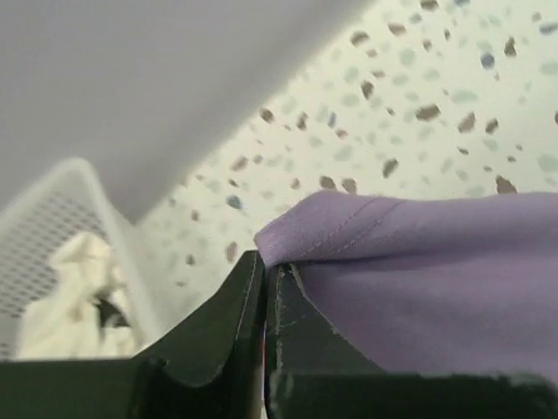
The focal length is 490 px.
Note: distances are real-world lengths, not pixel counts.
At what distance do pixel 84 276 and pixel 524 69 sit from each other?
1.517 feet

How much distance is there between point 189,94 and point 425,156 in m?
0.256

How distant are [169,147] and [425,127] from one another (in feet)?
0.927

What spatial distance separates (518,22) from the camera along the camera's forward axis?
0.428 m

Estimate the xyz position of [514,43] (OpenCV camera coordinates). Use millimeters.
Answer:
(211, -149, 422)

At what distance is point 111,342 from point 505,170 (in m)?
0.376

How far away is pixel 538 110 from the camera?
1.284 feet

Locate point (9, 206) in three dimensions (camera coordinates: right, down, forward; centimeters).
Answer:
(-27.4, -0.3, 50.5)

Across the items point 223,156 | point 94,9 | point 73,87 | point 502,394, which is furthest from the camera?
point 223,156

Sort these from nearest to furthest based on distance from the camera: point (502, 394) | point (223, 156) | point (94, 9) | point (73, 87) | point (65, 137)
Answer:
point (502, 394) < point (94, 9) < point (73, 87) < point (65, 137) < point (223, 156)

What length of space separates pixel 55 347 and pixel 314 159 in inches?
12.25

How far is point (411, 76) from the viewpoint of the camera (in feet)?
1.514

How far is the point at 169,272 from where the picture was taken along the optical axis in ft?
1.694

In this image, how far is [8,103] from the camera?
0.433 m

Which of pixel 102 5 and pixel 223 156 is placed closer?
pixel 102 5

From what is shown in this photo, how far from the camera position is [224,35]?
0.492m

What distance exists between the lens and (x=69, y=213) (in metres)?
0.522

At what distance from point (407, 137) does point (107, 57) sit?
0.286 m

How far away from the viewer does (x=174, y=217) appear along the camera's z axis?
542 mm

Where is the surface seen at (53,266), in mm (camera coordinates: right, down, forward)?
(-232, 58, 514)

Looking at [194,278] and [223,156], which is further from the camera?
[223,156]

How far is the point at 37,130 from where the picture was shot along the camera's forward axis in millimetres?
464

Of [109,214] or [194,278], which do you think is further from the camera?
[194,278]
